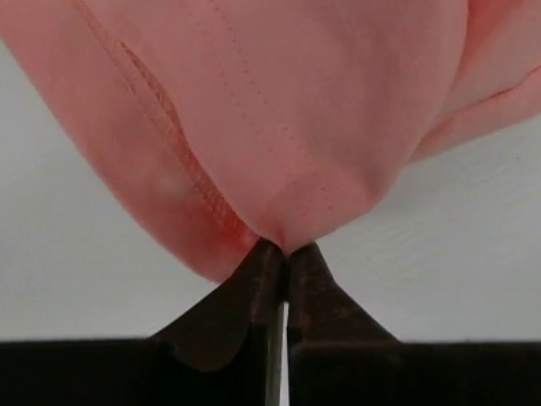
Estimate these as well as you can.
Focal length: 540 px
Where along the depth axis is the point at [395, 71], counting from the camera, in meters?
0.125 m.
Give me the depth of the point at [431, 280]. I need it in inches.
6.4 in.
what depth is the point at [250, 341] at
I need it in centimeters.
8.6 cm.
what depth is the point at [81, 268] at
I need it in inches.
7.1 in.
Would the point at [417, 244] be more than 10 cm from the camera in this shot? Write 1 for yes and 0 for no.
1
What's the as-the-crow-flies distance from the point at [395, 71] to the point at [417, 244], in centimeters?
5.5 cm.
